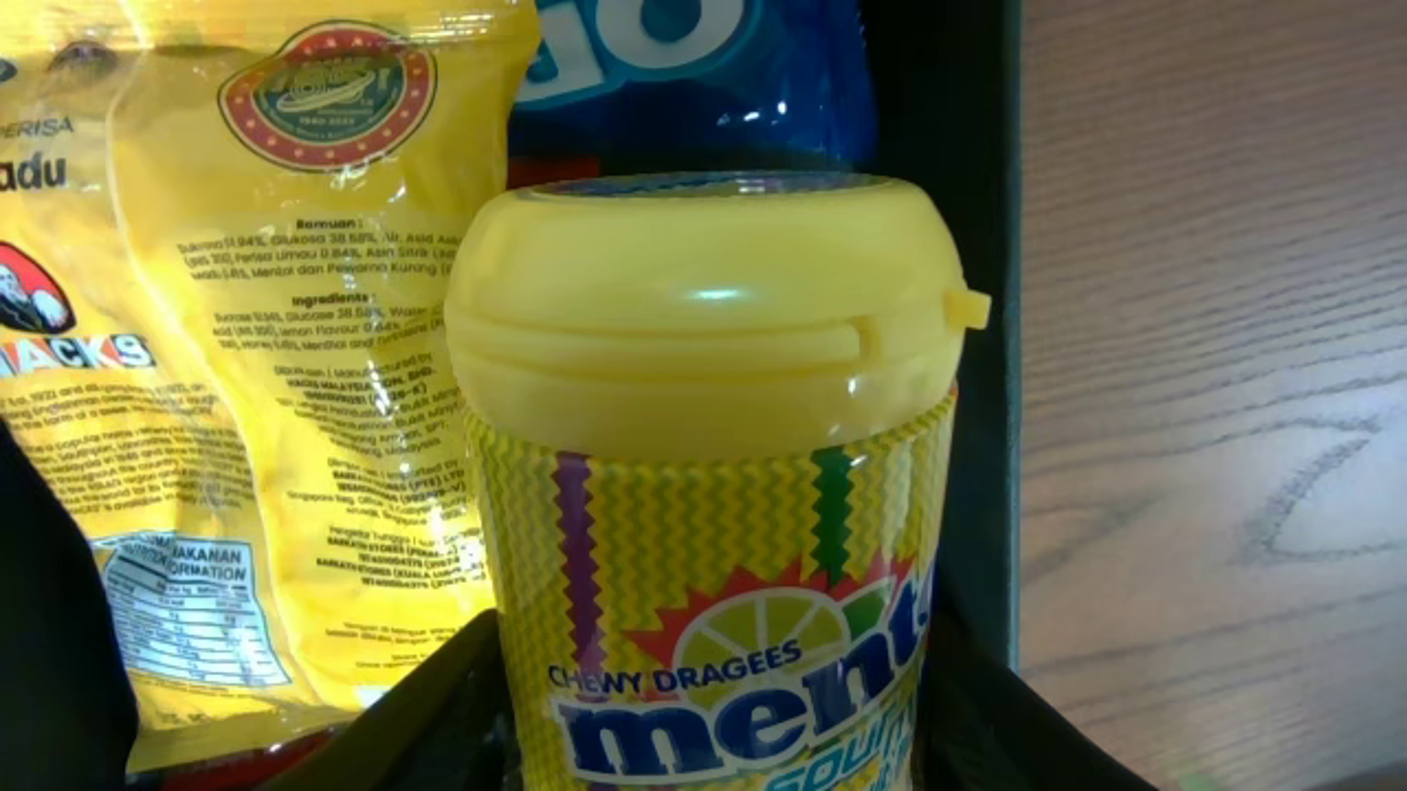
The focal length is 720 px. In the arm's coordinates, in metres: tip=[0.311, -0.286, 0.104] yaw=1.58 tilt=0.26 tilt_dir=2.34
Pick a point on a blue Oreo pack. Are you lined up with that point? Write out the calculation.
Blue Oreo pack: pixel (676, 84)
Going straight down, the gripper lands at: (628, 406)
Gap right in the image ≈ 0.007 m
Gap up in the image ≈ 0.080 m
Image right, in the arm's axes = (cos(yaw), sin(yaw)) = (cos(1.58), sin(1.58)) = (-0.009, 1.000)
Image up, in the arm's axes = (-sin(yaw), cos(yaw)) = (-1.000, -0.009)
Move = gap right × image right + gap up × image up = 0.007 × (-0.009, 1.000) + 0.080 × (-1.000, -0.009) = (-0.080, 0.006) m
Goal = tip + move = (0.311, -0.286) + (-0.080, 0.006) = (0.231, -0.280) m
Length of the move = √((-0.080)² + 0.006²) = 0.080 m
Lined up (within 0.02 m)? 0.080 ≥ 0.02, so no
